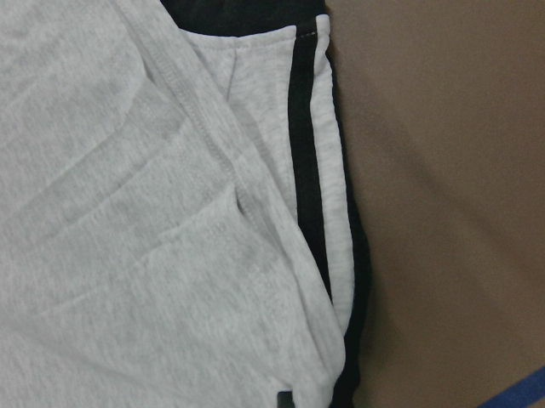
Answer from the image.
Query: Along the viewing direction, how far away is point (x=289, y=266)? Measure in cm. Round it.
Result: Approximately 19 cm.
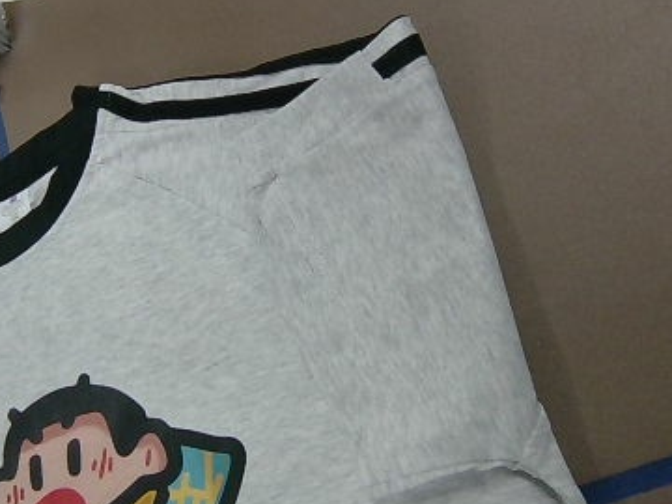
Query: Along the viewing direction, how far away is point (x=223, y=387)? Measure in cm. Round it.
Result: Approximately 45 cm.
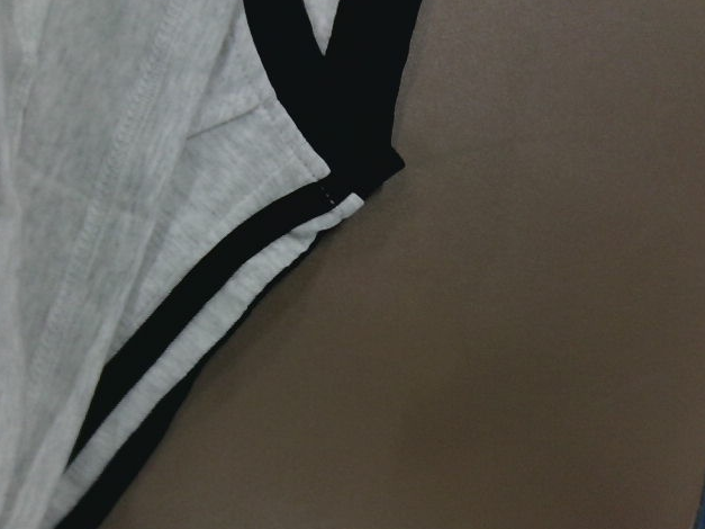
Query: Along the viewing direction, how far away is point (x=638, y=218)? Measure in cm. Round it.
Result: Approximately 22 cm.
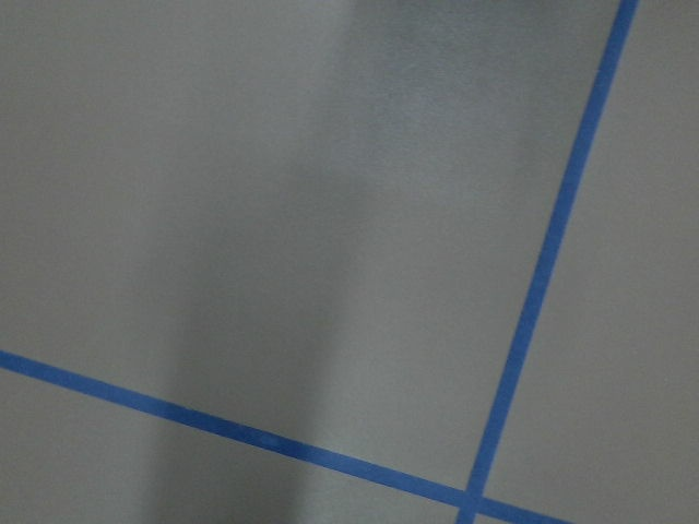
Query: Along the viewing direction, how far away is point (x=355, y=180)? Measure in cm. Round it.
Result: Approximately 29 cm.
